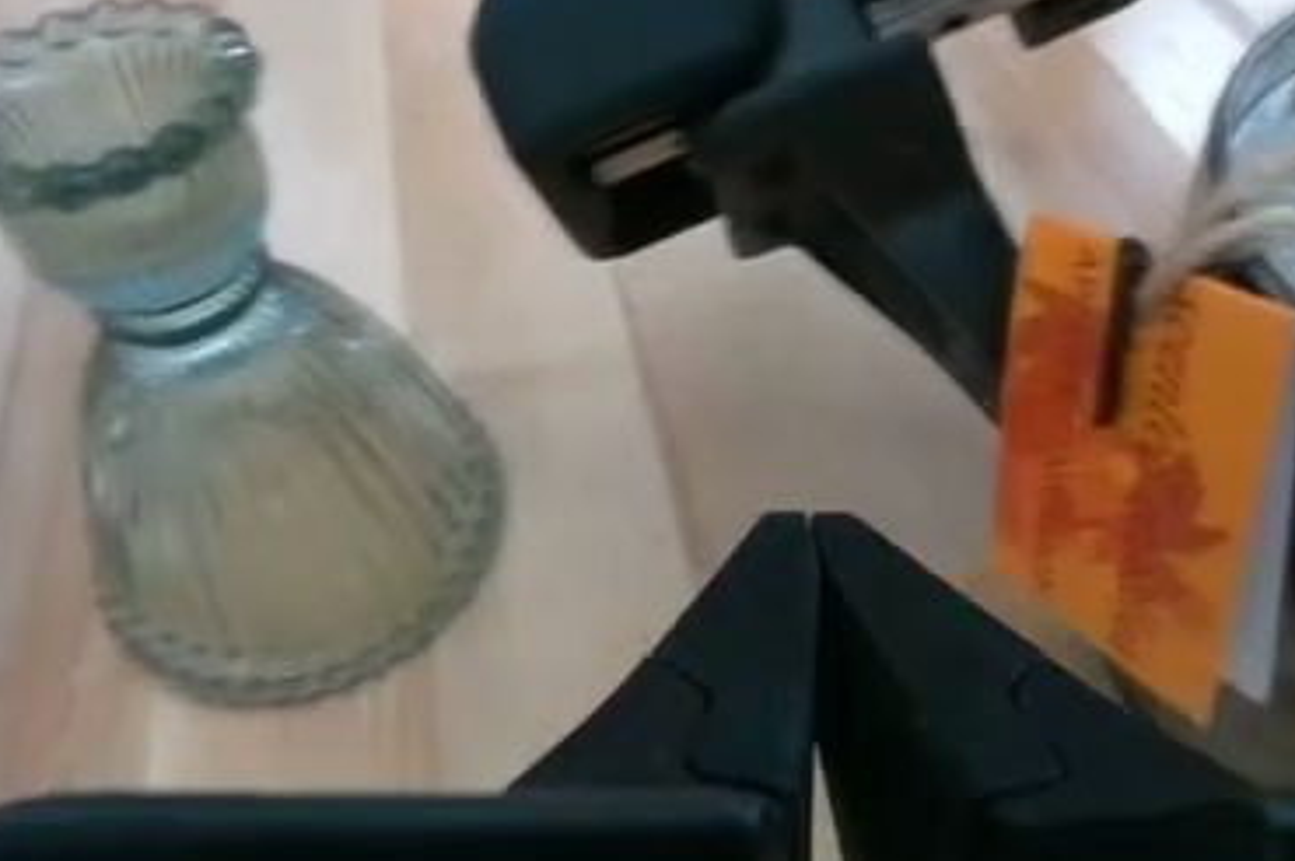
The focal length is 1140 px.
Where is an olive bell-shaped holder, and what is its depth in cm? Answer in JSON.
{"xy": [197, 400], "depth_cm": 16.3}
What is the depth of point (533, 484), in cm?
21.4
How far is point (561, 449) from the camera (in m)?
0.22
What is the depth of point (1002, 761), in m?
0.06
